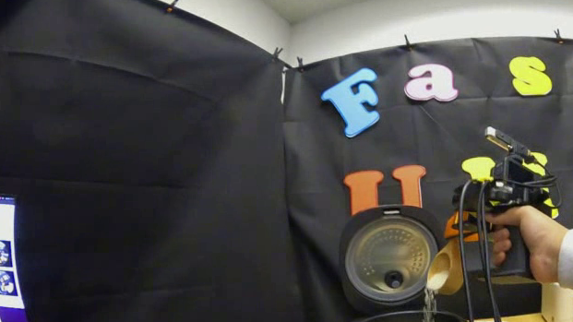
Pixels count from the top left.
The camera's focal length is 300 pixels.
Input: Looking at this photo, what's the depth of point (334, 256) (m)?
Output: approx. 1.07 m
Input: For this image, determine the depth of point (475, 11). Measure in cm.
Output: approx. 119 cm
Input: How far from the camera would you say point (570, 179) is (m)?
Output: approx. 0.67 m
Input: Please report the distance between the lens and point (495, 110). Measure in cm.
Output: approx. 92 cm
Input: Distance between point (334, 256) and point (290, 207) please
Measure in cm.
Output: approx. 31 cm
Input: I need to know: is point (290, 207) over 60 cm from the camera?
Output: yes
